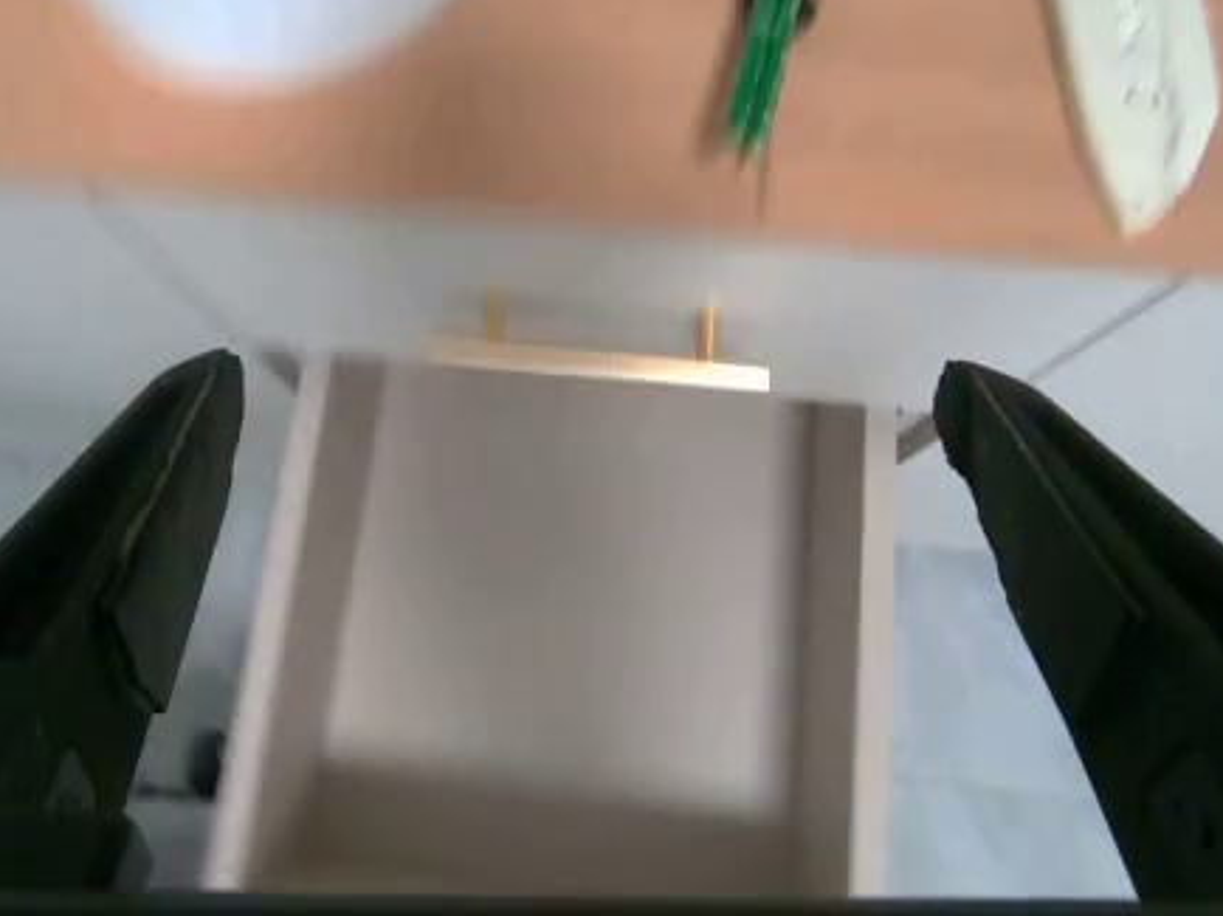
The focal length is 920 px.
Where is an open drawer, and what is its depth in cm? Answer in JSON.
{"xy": [562, 638], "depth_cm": 60.3}
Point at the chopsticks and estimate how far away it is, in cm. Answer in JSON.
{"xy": [765, 29], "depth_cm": 26.1}
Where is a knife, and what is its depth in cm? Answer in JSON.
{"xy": [1122, 43], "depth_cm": 26.1}
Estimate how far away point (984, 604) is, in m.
0.911
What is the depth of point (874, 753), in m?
0.455
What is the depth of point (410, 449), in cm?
63.2
